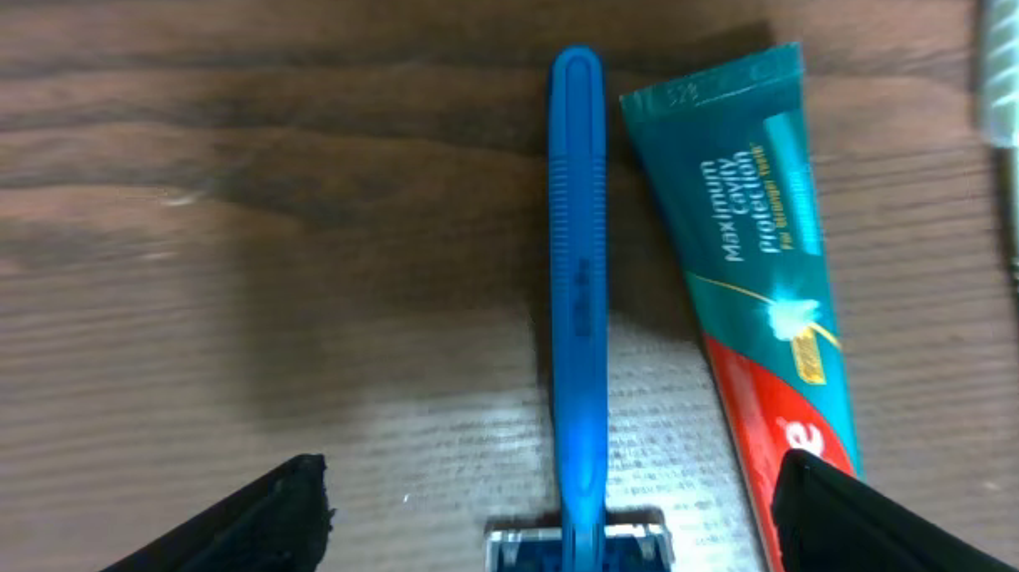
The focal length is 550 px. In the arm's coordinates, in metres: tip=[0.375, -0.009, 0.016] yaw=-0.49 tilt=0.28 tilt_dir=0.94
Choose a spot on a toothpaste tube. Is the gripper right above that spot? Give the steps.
Toothpaste tube: pixel (715, 121)
Where the gripper would land: (530, 418)
Offset right in the picture ≈ 0.034 m
Offset up in the picture ≈ 0.064 m
Picture right, in the arm's axes = (cos(yaw), sin(yaw)) = (cos(-0.49), sin(-0.49)) = (0.882, -0.471)
Picture up, in the arm's axes = (-sin(yaw), cos(yaw)) = (0.471, 0.882)
Move = offset right · picture right + offset up · picture up = 0.034 · (0.882, -0.471) + 0.064 · (0.471, 0.882) = (0.060, 0.040) m
New position = tip + move = (0.375, -0.009) + (0.060, 0.040) = (0.435, 0.031) m
Length of the move = √(0.060² + 0.040²) = 0.072 m
Lined up (within 0.02 m)? 0.072 ≥ 0.02, so no
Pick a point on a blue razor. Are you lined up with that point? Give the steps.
Blue razor: pixel (586, 554)
Where the gripper would land: (530, 418)
Offset right in the picture ≈ 0.012 m
Offset up in the picture ≈ -0.027 m
Picture right, in the arm's axes = (cos(yaw), sin(yaw)) = (cos(-0.49), sin(-0.49)) = (0.882, -0.471)
Picture up, in the arm's axes = (-sin(yaw), cos(yaw)) = (0.471, 0.882)
Move = offset right · picture right + offset up · picture up = 0.012 · (0.882, -0.471) + (-0.027) · (0.471, 0.882) = (-0.002, -0.029) m
New position = tip + move = (0.375, -0.009) + (-0.002, -0.029) = (0.373, -0.038) m
Length of the move = √((-0.002)² + (-0.029)²) = 0.029 m
Lined up (within 0.02 m)? 0.029 ≥ 0.02, so no
